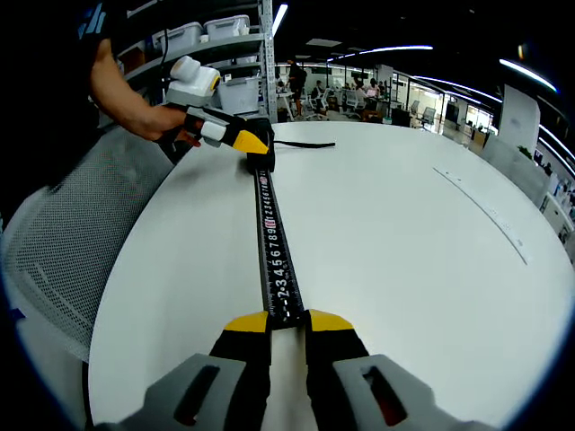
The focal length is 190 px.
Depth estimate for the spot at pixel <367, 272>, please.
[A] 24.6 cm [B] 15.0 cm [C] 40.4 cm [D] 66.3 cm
B
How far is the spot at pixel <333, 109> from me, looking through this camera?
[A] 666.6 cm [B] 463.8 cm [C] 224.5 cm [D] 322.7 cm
B
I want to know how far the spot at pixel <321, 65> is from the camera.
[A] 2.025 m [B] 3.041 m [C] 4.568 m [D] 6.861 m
C
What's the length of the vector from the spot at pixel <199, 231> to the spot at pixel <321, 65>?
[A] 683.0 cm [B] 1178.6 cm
A
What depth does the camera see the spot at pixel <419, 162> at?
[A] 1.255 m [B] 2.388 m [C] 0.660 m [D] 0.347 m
D
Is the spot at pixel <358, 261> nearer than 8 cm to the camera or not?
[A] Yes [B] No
B
